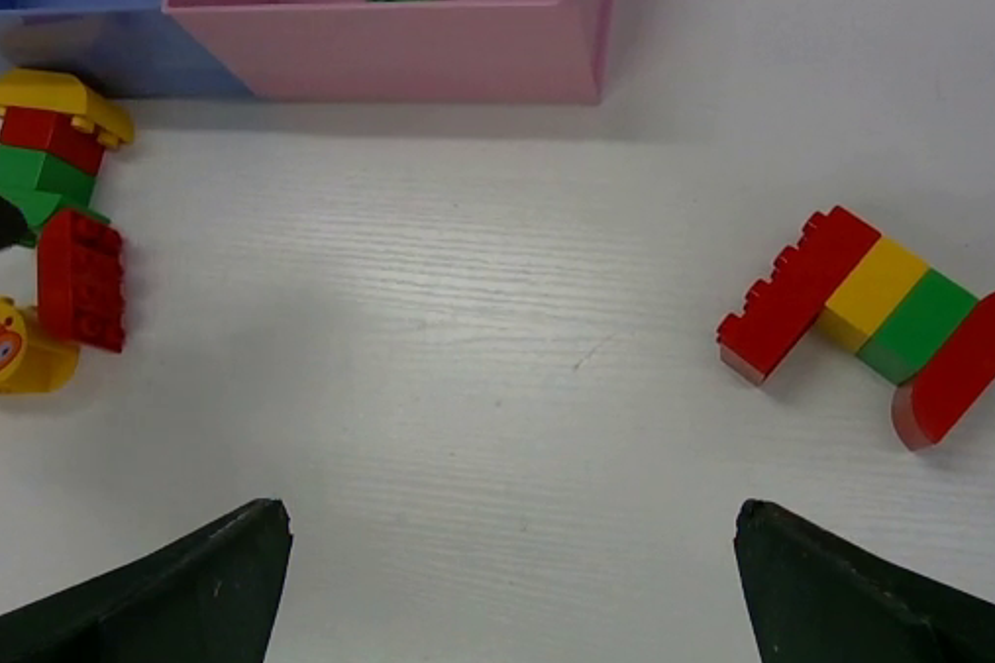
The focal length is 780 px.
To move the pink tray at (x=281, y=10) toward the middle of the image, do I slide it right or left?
right
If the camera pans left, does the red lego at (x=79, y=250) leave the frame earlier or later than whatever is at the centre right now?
later
